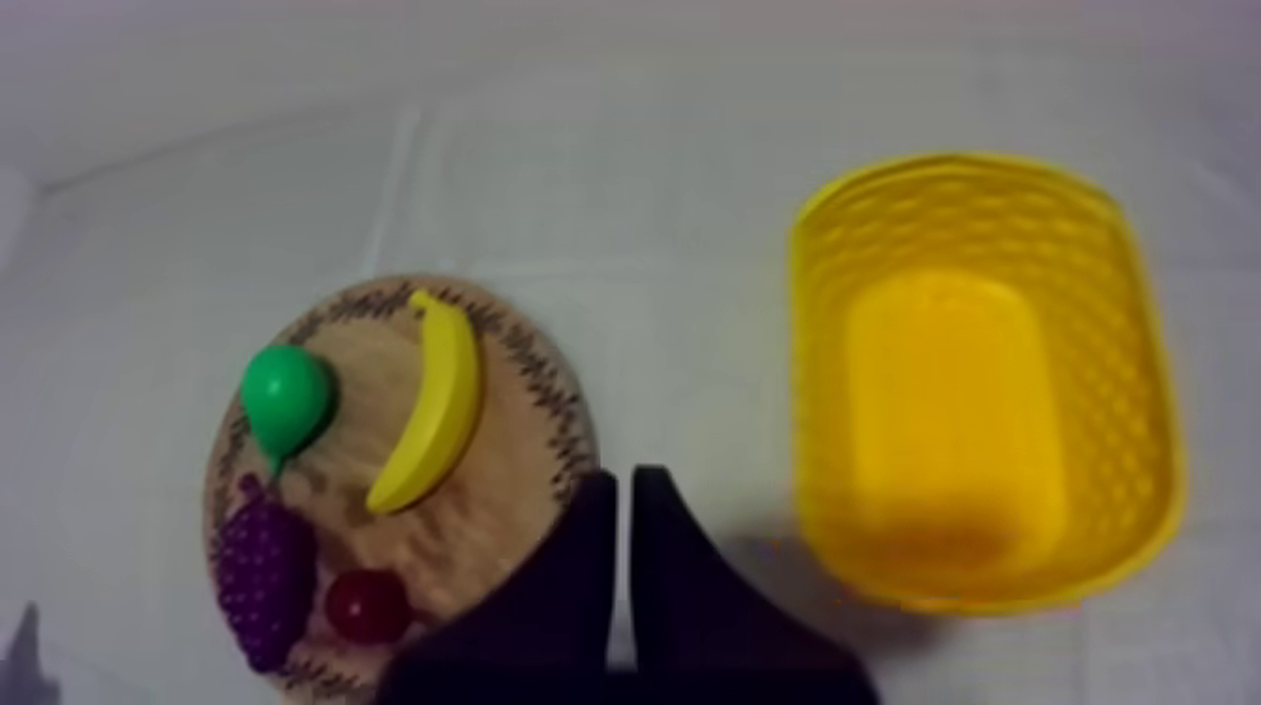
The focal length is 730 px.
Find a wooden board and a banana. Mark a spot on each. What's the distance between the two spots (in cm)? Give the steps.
Wooden board: at (462, 537), depth: about 41.7 cm
Banana: at (426, 450), depth: about 40.8 cm
Difference across the image: about 5.6 cm
Depth difference = 41.7 - 40.8 = 0.9 cm
Total distance = sqrt(difference across the image^2 + depth difference^2) = sqrt(5.6^2 + 0.9^2) = 5.7 cm
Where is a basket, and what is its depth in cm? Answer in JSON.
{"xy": [991, 490], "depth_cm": 36.8}
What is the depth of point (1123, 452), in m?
0.309
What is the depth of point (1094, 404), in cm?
34.1
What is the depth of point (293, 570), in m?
0.404
